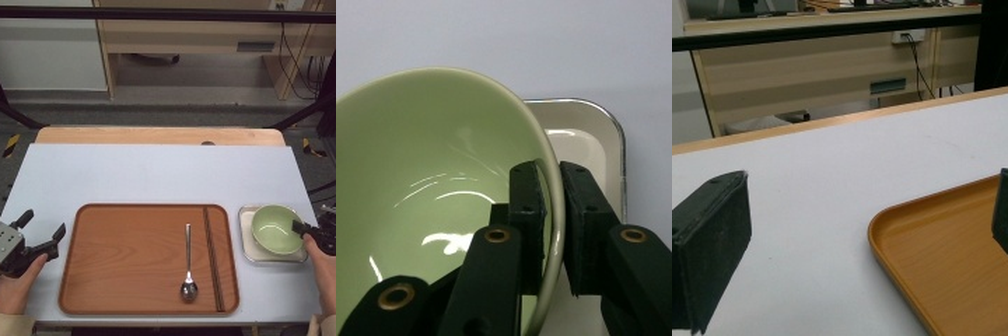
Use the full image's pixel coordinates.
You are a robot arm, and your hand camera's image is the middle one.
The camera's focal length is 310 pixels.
more remote of the point at column 428, row 81 and the small white metal-rimmed dish at column 588, row 138 = The small white metal-rimmed dish at column 588, row 138.
the pale green bowl at column 398, row 210 vs the point at column 370, row 55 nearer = The pale green bowl at column 398, row 210.
farther object (the point at column 491, row 272 | the point at column 346, row 196) = The point at column 346, row 196.
nearest to cam (the point at column 533, row 104|the point at column 466, row 53) = The point at column 533, row 104.
range the pale green bowl at column 398, row 210 to the small white metal-rimmed dish at column 588, row 138 = 112 millimetres.
the point at column 346, row 196 to the point at column 491, row 272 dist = 124 millimetres.
